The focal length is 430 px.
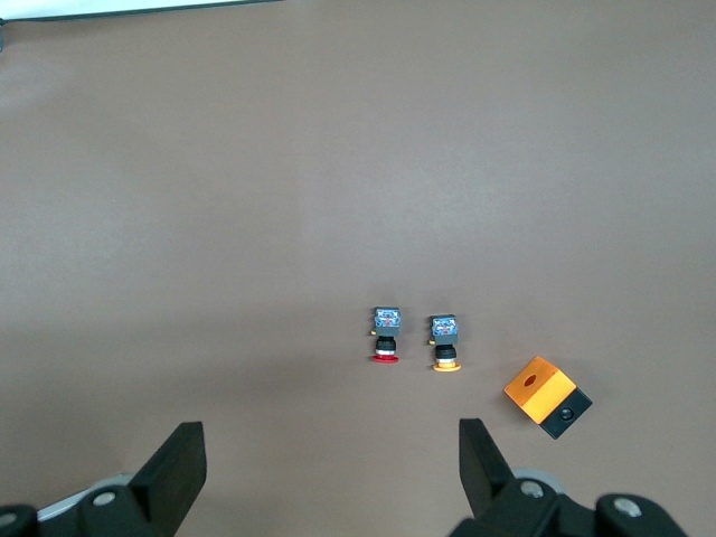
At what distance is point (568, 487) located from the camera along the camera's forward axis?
646mm

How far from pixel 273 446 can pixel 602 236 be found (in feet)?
1.882

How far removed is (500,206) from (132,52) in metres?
0.572

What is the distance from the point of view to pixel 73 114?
0.621 meters

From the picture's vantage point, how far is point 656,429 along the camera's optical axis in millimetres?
638

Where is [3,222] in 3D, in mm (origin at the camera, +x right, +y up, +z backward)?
(-525, 71, -632)

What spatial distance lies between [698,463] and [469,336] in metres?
0.394

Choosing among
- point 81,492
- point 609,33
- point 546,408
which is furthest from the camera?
point 81,492

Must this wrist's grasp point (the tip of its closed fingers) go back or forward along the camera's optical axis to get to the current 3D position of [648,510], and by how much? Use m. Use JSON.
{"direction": "back", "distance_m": 0.071}

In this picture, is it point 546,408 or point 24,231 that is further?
point 24,231

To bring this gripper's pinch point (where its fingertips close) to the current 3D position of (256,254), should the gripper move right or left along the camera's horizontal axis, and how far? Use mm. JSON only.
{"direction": "left", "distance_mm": 140}

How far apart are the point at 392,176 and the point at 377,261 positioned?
0.123m

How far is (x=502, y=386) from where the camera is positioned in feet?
2.091

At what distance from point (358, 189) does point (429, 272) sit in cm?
15.7

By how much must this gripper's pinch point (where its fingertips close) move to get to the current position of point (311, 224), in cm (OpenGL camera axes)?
(-6.0, 12.6, -46.2)

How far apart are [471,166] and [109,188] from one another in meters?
0.526

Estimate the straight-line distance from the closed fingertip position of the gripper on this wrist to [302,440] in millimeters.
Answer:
525

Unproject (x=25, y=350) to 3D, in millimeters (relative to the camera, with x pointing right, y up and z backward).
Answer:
(-503, -121, -642)

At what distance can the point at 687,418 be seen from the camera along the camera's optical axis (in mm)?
636

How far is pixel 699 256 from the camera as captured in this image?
2.033 ft

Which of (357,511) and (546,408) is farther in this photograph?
(357,511)

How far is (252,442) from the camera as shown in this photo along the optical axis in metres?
0.647

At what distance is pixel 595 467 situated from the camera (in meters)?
0.643

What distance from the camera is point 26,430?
0.649 m

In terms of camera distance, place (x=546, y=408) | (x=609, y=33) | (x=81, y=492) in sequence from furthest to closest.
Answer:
(x=81, y=492), (x=609, y=33), (x=546, y=408)

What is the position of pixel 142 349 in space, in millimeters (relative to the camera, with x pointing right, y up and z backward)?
(-324, -118, -641)

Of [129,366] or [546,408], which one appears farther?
[129,366]
